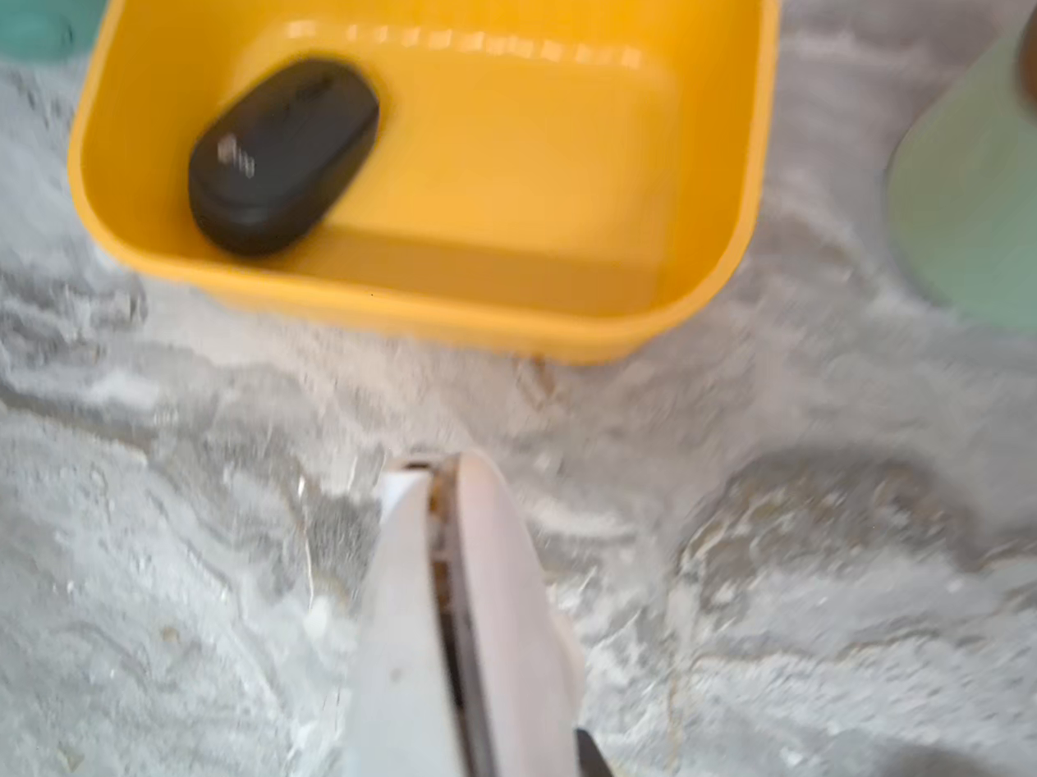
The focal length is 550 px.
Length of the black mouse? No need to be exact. 9 cm
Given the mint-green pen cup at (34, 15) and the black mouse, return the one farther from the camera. the mint-green pen cup
